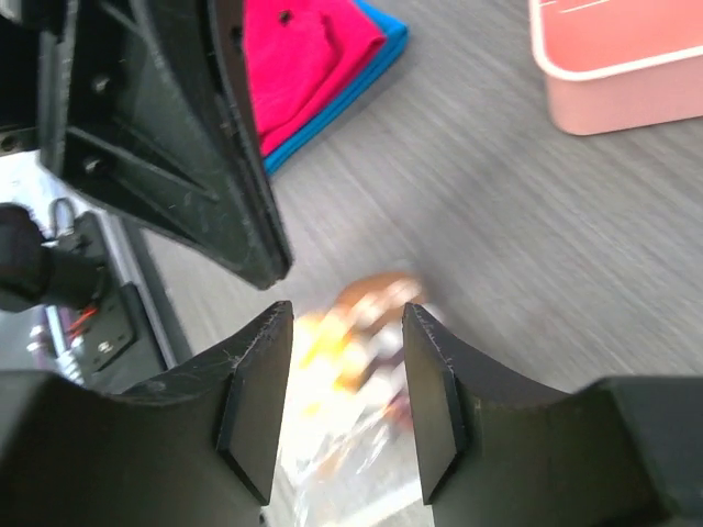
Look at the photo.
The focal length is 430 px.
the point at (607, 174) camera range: 29.7 cm
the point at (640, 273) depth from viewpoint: 27.4 cm
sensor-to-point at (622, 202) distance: 28.9 cm
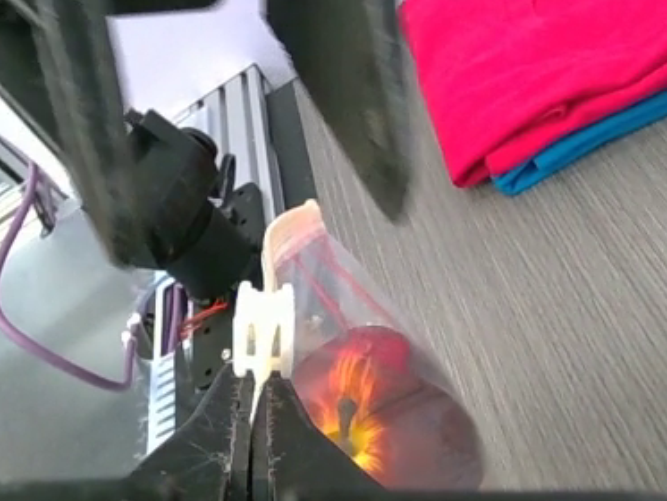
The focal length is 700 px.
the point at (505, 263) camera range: 43.1 cm
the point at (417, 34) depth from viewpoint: 57.0 cm
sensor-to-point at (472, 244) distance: 45.4 cm
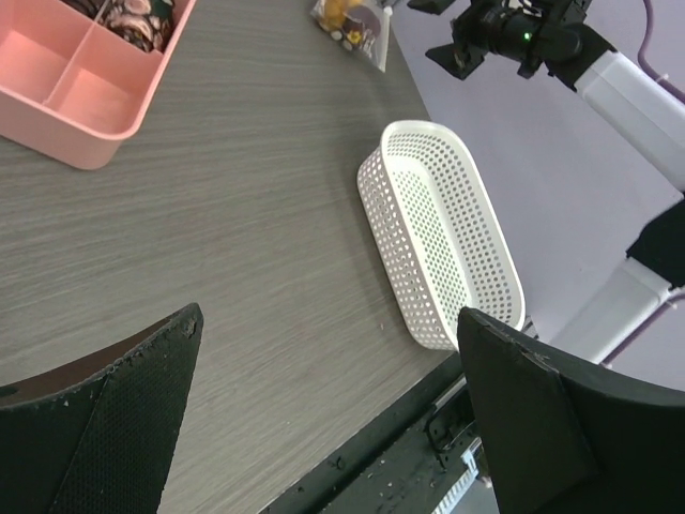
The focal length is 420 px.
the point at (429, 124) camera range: 66.3 cm
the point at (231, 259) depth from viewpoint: 46.6 cm
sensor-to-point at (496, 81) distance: 78.8 cm
